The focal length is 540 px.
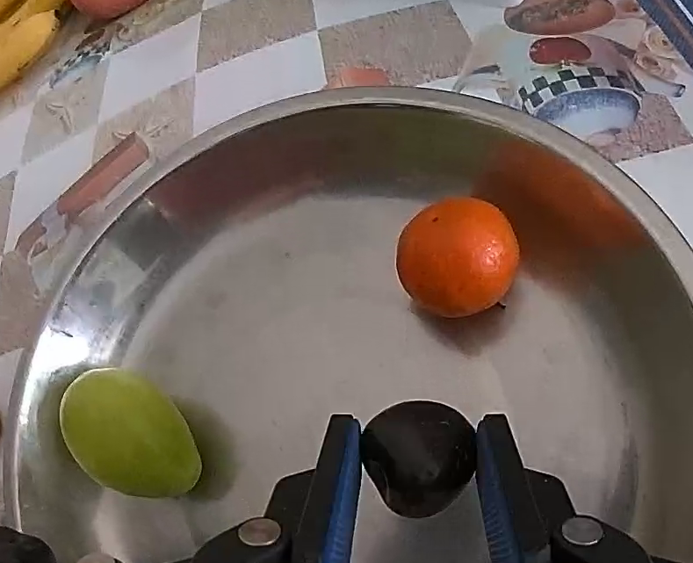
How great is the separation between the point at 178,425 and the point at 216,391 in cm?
2.3

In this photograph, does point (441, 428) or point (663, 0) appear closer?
point (441, 428)

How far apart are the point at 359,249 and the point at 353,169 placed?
29 mm

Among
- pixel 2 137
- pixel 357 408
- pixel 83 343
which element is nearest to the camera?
pixel 357 408

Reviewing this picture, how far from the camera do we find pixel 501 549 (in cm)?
8.1

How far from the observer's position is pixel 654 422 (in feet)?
0.42

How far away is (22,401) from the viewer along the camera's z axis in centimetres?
17.0

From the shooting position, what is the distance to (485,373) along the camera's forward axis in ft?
0.52

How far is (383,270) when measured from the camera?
0.18 metres

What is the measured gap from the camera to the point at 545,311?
0.518ft

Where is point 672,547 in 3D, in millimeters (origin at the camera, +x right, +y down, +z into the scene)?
(81, 68, 106)

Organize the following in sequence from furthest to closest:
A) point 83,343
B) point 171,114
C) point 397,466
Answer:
1. point 171,114
2. point 83,343
3. point 397,466

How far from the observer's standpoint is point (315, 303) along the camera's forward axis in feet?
0.61

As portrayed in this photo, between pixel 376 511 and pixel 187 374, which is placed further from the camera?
pixel 187 374

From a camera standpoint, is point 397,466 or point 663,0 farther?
point 663,0

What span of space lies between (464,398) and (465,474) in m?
0.05

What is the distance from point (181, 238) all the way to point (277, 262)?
40mm

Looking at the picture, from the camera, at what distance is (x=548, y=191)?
0.501ft

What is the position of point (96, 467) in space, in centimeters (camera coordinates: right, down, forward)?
(-8.1, 5.8, 15.1)

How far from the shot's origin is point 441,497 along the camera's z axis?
110mm

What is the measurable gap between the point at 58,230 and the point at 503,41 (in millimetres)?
231

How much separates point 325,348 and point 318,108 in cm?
8.2

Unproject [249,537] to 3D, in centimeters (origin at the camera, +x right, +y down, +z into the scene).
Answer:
(-1.6, 4.0, 7.7)
